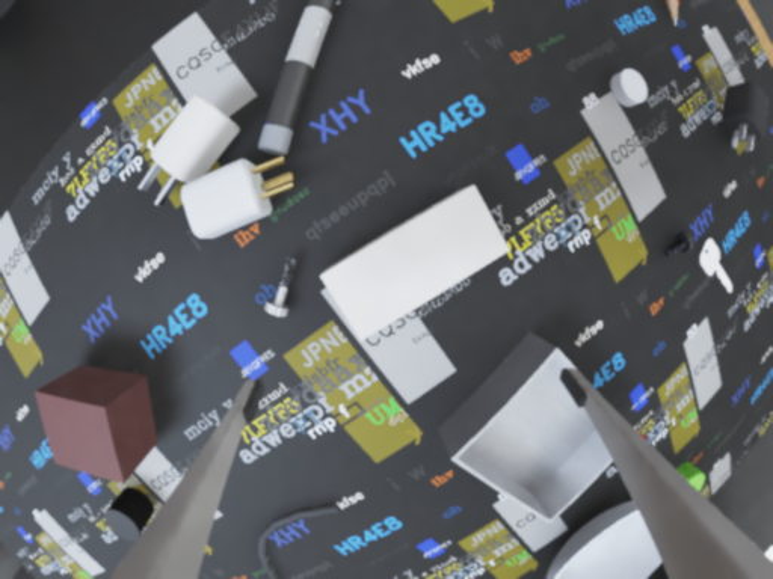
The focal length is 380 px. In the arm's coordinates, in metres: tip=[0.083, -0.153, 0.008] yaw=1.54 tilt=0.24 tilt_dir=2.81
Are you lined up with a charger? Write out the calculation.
Charger: pixel (231, 196)
Spot straight below the gripper: (390, 320)
Error right in the image ≈ -0.069 m
Error up in the image ≈ 0.064 m
Image right, in the arm's axes = (cos(yaw), sin(yaw)) = (cos(1.54), sin(1.54)) = (0.031, 1.000)
Image up, in the arm's axes = (-sin(yaw), cos(yaw)) = (-1.000, 0.031)
Move = error right × image right + error up × image up = -0.069 × (0.031, 1.000) + 0.064 × (-1.000, 0.031) = (-0.066, -0.067) m
Goal = tip + move = (0.083, -0.153) + (-0.066, -0.067) = (0.017, -0.220) m
Length of the move = √((-0.066)² + (-0.067)²) = 0.094 m
Lined up (within 0.02 m)? 0.094 ≥ 0.02, so no
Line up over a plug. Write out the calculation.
Plug: pixel (190, 145)
Spot straight below the gripper: (390, 320)
Error right in the image ≈ -0.089 m
Error up in the image ≈ 0.088 m
Image right, in the arm's axes = (cos(yaw), sin(yaw)) = (cos(1.54), sin(1.54)) = (0.031, 1.000)
Image up, in the arm's axes = (-sin(yaw), cos(yaw)) = (-1.000, 0.031)
Move = error right × image right + error up × image up = -0.089 × (0.031, 1.000) + 0.088 × (-1.000, 0.031) = (-0.091, -0.086) m
Goal = tip + move = (0.083, -0.153) + (-0.091, -0.086) = (-0.008, -0.239) m
Length of the move = √((-0.091)² + (-0.086)²) = 0.125 m
Lined up to begin with (within 0.02 m)? 0.125 ≥ 0.02, so no
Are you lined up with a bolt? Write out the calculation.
Bolt: pixel (281, 291)
Spot straight below the gripper: (390, 320)
Error right in the image ≈ -0.053 m
Error up in the image ≈ 0.018 m
Image right, in the arm's axes = (cos(yaw), sin(yaw)) = (cos(1.54), sin(1.54)) = (0.031, 1.000)
Image up, in the arm's axes = (-sin(yaw), cos(yaw)) = (-1.000, 0.031)
Move = error right × image right + error up × image up = -0.053 × (0.031, 1.000) + 0.018 × (-1.000, 0.031) = (-0.020, -0.052) m
Goal = tip + move = (0.083, -0.153) + (-0.020, -0.052) = (0.063, -0.205) m
Length of the move = √((-0.020)² + (-0.052)²) = 0.056 m
Lined up (within 0.02 m)? 0.056 ≥ 0.02, so no
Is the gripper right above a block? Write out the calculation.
Block: pixel (414, 261)
Spot straight below the gripper: (390, 320)
Error right in the image ≈ 0.009 m
Error up in the image ≈ 0.032 m
Image right, in the arm's axes = (cos(yaw), sin(yaw)) = (cos(1.54), sin(1.54)) = (0.031, 1.000)
Image up, in the arm's axes = (-sin(yaw), cos(yaw)) = (-1.000, 0.031)
Move = error right × image right + error up × image up = 0.009 × (0.031, 1.000) + 0.032 × (-1.000, 0.031) = (-0.032, 0.010) m
Goal = tip + move = (0.083, -0.153) + (-0.032, 0.010) = (0.051, -0.143) m
Length of the move = √((-0.032)² + 0.010²) = 0.034 m
Lined up (within 0.02 m)? 0.034 ≥ 0.02, so no
